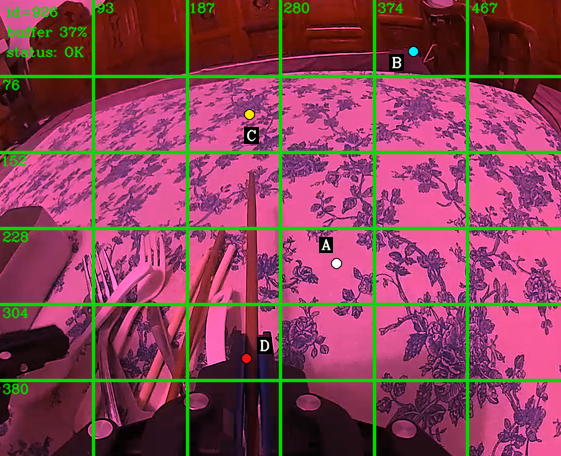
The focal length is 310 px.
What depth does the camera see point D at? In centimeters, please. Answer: 10.1 cm.
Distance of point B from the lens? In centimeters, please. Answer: 86.1 cm.
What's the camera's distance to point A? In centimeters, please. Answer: 19.5 cm.
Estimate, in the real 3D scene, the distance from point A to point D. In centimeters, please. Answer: 10.8 cm.
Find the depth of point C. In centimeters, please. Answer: 38.3 cm.
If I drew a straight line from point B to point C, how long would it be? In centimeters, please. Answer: 83.8 cm.
